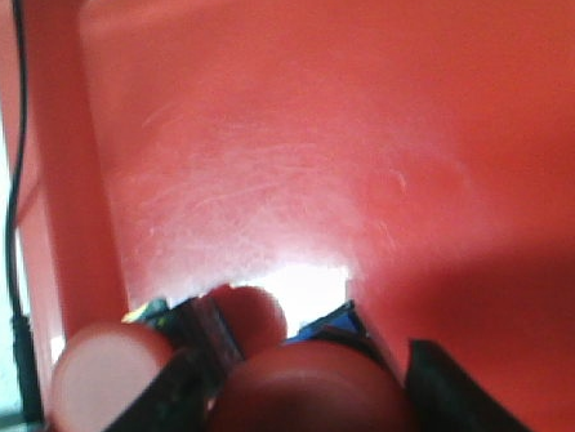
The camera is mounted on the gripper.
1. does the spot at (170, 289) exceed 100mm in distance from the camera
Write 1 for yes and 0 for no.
1
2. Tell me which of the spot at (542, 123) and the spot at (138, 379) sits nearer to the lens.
The spot at (138, 379)
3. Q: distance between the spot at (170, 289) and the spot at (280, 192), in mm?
60mm
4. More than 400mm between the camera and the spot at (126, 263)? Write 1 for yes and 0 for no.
0
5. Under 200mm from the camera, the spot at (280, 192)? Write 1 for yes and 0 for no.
0
